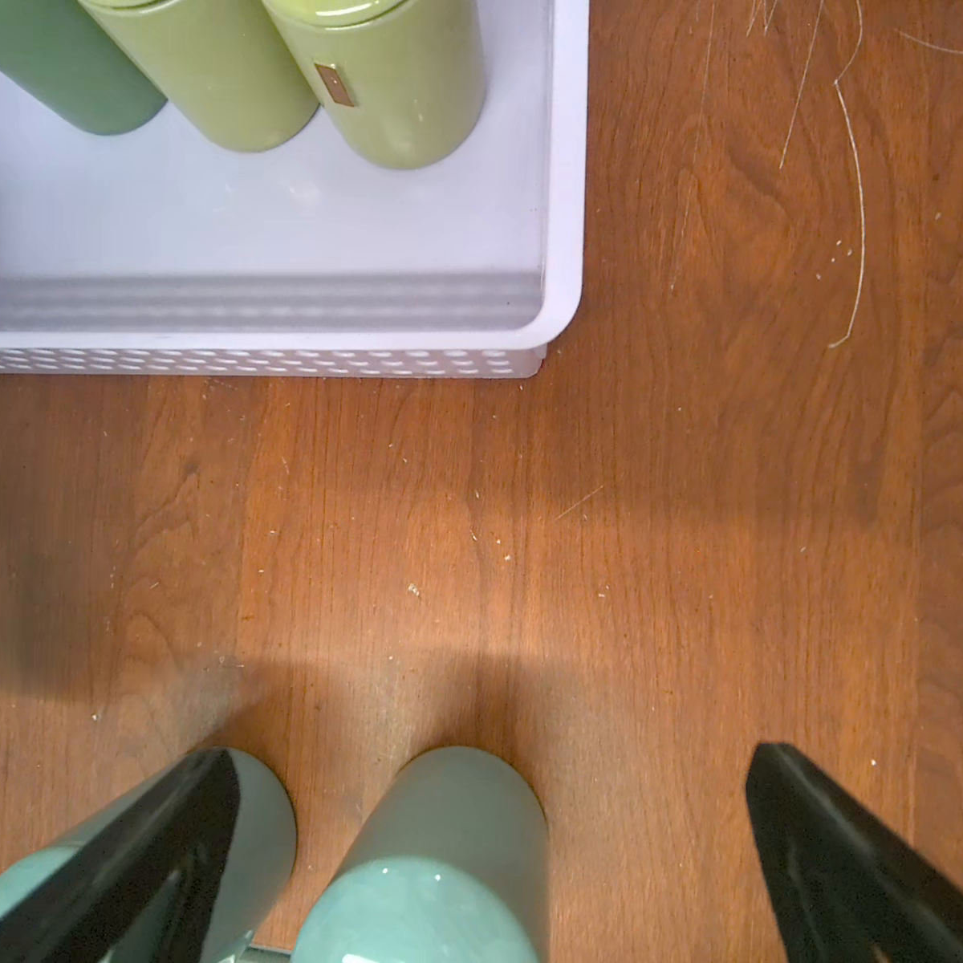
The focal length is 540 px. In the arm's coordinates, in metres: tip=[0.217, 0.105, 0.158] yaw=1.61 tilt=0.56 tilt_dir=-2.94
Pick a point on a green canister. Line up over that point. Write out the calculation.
Green canister: pixel (389, 58)
Spot straight below the gripper: (533, 628)
Error right in the image ≈ -0.049 m
Error up in the image ≈ 0.201 m
Image right, in the arm's axes = (cos(yaw), sin(yaw)) = (cos(1.61), sin(1.61)) = (-0.039, 0.999)
Image up, in the arm's axes = (-sin(yaw), cos(yaw)) = (-0.999, -0.039)
Move = error right × image right + error up × image up = -0.049 × (-0.039, 0.999) + 0.201 × (-0.999, -0.039) = (-0.199, -0.057) m
Target = tip + move = (0.217, 0.105) + (-0.199, -0.057) = (0.018, 0.048) m
Length of the move = √((-0.199)² + (-0.057)²) = 0.207 m
Lined up before the move (within 0.02 m)? 0.207 ≥ 0.02, so no
